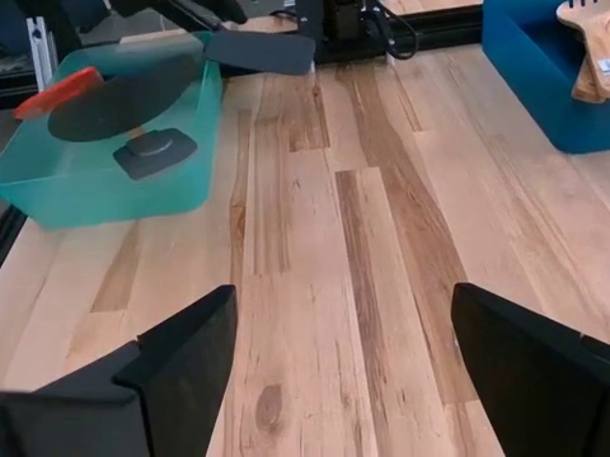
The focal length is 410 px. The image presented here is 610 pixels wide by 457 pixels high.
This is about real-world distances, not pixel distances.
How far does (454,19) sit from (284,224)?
0.42m

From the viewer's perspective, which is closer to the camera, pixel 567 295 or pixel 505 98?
pixel 567 295

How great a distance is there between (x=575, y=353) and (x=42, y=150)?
1.661 feet

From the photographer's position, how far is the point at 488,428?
24.4 centimetres

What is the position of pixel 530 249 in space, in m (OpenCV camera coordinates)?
(0.180, 0.017, 0.323)

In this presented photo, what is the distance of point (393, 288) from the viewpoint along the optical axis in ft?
1.04

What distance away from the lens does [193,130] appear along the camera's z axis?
1.210 feet

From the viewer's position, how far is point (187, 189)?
382 mm

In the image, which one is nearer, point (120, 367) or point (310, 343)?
point (120, 367)

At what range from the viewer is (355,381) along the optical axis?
273mm

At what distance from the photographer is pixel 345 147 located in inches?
17.14

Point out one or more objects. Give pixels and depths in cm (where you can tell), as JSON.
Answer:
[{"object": "red spatula", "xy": [59, 93]}, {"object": "green tray", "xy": [102, 178], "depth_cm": 35.8}]

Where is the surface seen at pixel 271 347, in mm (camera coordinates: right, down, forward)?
(-24, 86, 297)

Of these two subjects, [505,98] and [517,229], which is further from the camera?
[505,98]

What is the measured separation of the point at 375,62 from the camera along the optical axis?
21.39 inches

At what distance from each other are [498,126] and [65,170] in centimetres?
47.7

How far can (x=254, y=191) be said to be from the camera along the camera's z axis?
1.338 ft

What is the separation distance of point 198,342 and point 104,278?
1.048 ft
